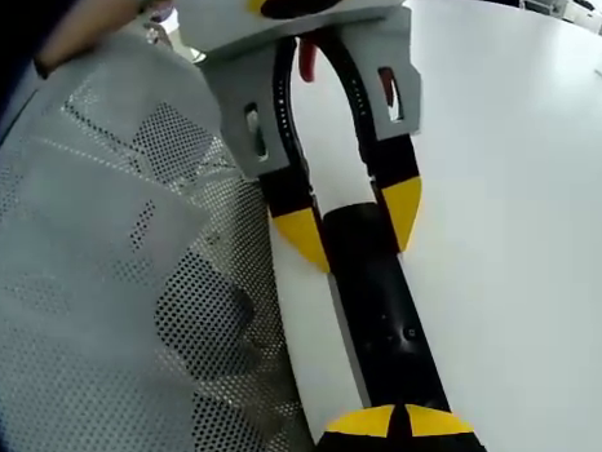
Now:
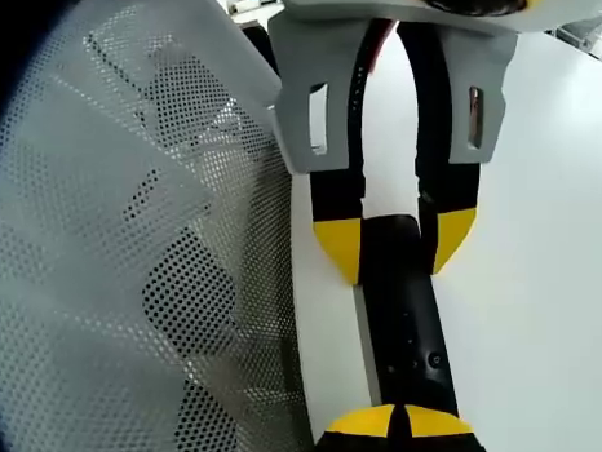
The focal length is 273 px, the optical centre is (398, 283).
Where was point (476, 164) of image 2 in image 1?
[405, 135]
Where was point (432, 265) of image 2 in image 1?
[396, 243]
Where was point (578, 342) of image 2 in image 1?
[573, 299]
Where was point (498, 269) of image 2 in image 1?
[470, 236]
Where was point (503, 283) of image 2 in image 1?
[477, 249]
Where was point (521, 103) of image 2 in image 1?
[481, 76]
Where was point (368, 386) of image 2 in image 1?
[352, 368]
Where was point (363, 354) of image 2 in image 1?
[344, 337]
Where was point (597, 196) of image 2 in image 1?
[574, 149]
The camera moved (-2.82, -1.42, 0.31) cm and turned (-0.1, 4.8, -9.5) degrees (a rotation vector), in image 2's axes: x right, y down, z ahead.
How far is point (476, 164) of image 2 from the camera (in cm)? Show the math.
Match in image 1: (405, 135)
Lens distortion: too large to triangulate
Depth by eye: about 10.9 cm
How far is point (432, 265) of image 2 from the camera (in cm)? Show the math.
Match in image 1: (396, 243)
Lens distortion: small
With the camera's turn undone = (396, 243) rotated by (0.1, -4.8, 9.5) degrees = (380, 241)
Parallax in x = 380 - 432 = -52 px
Pixels from centre = 380 - 398 = -18 px
Depth = (focal length * move right - pixels from centre * move ahead) / parallax = (273 * (-2.82) - (-18) * 0.31) / (-52) = (-769.86 - (-5.58)) / (-52) = -764.28 / (-52) = 14.7 cm
